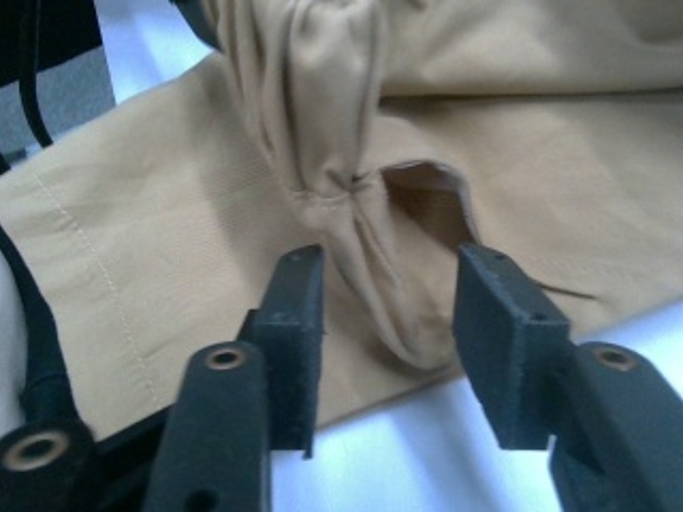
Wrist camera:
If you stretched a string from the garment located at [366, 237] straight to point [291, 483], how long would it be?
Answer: Around 2.7 inches.
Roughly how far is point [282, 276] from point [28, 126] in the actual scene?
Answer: My estimate is 52.9 inches.
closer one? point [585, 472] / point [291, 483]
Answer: Point [585, 472] is closer to the camera.
